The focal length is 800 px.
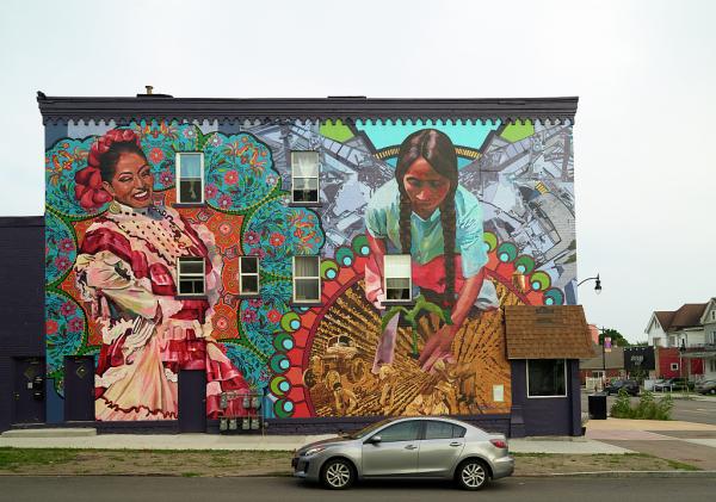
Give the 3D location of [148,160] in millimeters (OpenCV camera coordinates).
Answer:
(-6281, -2720, 24078)

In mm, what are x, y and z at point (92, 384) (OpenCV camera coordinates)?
(-7839, 3946, 23703)

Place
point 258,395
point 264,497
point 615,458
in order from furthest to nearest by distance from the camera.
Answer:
1. point 258,395
2. point 615,458
3. point 264,497

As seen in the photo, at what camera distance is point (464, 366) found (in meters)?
24.1

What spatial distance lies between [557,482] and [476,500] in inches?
130

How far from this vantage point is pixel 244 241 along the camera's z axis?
24.1m

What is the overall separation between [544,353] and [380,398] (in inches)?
200

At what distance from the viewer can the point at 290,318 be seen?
78.6 feet

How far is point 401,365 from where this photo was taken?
23969 mm

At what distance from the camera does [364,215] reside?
80.0 ft

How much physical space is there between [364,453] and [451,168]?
461 inches

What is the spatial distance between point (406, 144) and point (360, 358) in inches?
262

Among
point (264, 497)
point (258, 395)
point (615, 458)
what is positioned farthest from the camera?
point (258, 395)

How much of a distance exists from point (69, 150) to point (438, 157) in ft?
36.4

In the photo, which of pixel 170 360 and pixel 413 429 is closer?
pixel 413 429

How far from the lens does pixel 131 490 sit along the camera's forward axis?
1498 centimetres

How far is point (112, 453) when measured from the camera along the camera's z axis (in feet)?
64.8

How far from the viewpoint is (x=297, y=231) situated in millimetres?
24172

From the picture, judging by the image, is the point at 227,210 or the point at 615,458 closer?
the point at 615,458

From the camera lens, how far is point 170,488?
15328 mm

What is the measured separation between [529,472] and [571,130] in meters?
11.8

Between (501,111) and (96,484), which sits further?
(501,111)

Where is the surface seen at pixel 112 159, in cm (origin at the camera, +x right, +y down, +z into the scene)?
(-734, -275, 2403)
